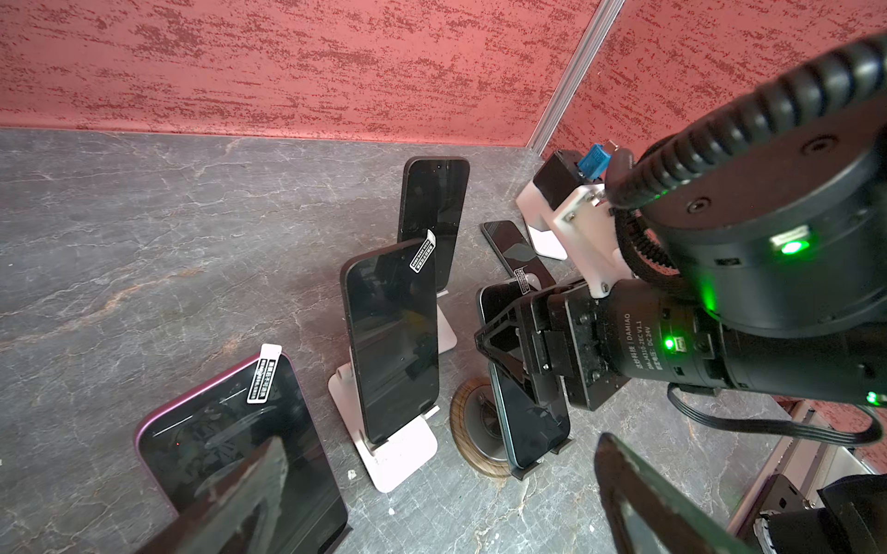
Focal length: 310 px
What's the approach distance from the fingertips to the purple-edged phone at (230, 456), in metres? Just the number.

0.046

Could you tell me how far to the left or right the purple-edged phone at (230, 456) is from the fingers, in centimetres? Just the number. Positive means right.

-10.9

